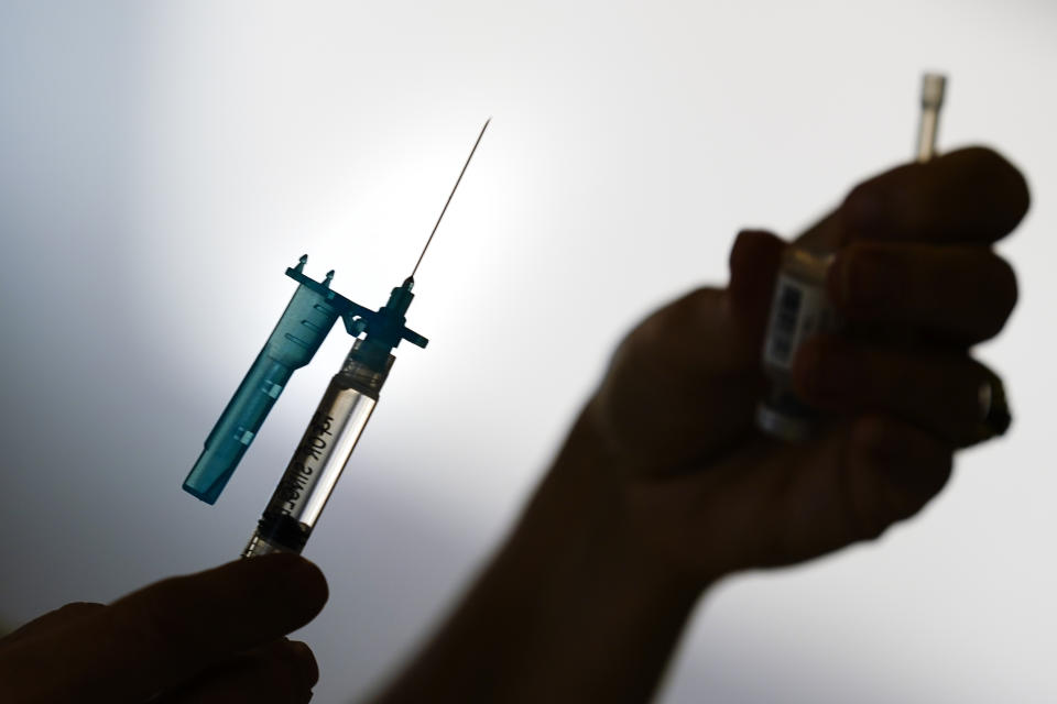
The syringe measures 0.9 cm across.
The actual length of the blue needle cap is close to 4.8 cm.
